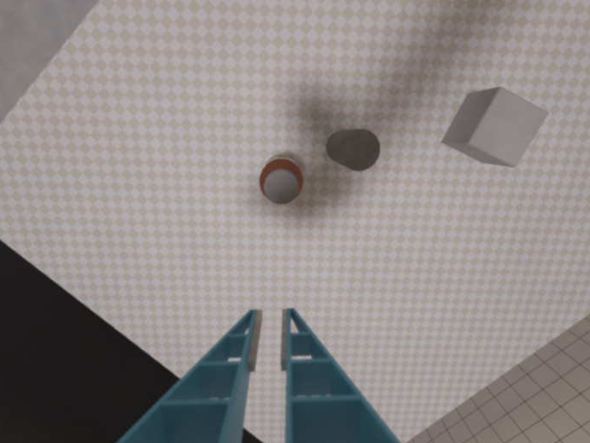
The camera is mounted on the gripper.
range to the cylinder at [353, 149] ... 295 millimetres
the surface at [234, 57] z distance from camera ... 352 millimetres
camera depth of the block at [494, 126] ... 325 millimetres
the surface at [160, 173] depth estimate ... 381 millimetres
